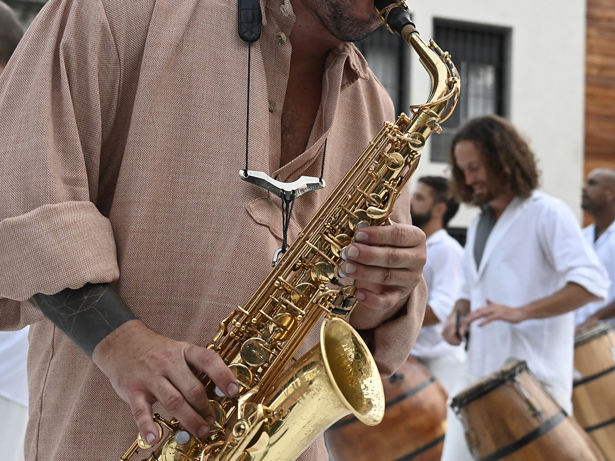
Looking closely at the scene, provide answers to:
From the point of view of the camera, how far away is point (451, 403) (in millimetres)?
4269

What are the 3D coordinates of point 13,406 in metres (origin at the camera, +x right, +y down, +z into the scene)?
(-0.91, 0.55, 3.36)

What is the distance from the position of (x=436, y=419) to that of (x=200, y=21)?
4.08 meters

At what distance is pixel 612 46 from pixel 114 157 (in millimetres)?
15669

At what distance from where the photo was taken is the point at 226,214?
6.01ft

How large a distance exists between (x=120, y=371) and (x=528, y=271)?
3511mm

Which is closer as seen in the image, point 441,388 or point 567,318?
point 567,318

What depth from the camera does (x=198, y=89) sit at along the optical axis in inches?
73.0

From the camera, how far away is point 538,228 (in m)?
4.92

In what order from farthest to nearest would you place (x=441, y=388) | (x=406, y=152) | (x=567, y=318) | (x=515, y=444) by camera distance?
(x=441, y=388)
(x=567, y=318)
(x=515, y=444)
(x=406, y=152)

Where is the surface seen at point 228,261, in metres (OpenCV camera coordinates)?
(-0.13, 0.05, 1.83)

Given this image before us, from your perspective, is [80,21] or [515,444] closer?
[80,21]

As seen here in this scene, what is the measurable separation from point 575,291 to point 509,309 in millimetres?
297

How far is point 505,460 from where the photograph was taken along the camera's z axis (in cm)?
402

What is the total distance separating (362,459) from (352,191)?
3792 mm

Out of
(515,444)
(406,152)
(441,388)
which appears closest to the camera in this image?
(406,152)

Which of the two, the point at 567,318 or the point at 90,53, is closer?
the point at 90,53

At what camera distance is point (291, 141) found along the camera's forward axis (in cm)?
207

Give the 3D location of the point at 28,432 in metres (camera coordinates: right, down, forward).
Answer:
(-0.49, 0.35, 1.89)

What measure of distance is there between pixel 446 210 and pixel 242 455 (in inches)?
221

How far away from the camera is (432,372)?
669cm

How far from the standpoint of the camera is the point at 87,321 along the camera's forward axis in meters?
1.65

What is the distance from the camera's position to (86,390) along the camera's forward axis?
5.89 ft
